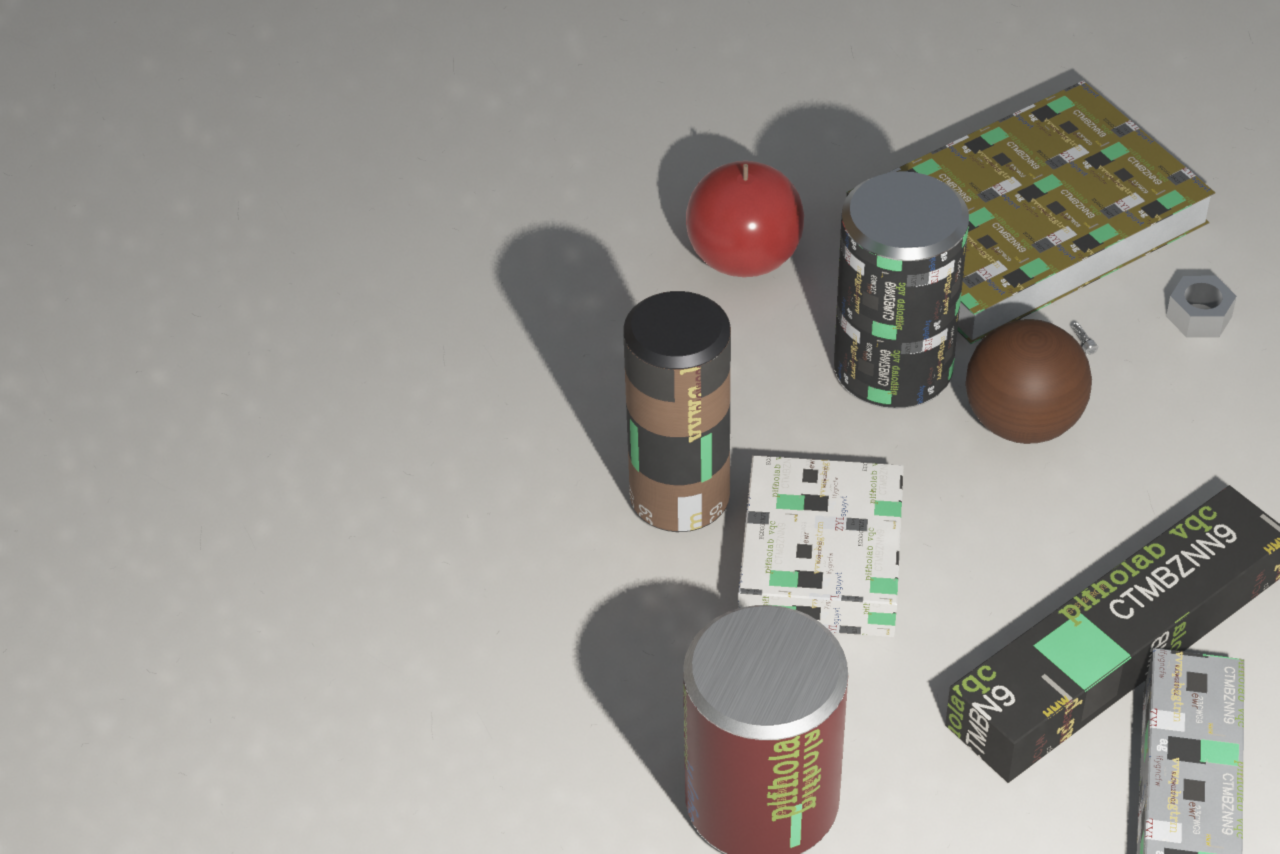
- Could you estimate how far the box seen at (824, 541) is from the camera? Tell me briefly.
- Its depth is about 1.25 m.
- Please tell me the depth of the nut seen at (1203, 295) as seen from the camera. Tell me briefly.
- I'd estimate 1.39 m.
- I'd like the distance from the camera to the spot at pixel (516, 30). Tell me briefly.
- 1.57 m from the camera.
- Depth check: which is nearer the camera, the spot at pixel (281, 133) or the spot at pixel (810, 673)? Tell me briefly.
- The closer one is the spot at pixel (810, 673).
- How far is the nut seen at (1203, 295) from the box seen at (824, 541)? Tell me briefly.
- approx 0.30 m
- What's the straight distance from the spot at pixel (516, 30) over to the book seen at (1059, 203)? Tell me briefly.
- About 0.38 m apart.
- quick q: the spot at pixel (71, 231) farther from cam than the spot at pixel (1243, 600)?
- Yes
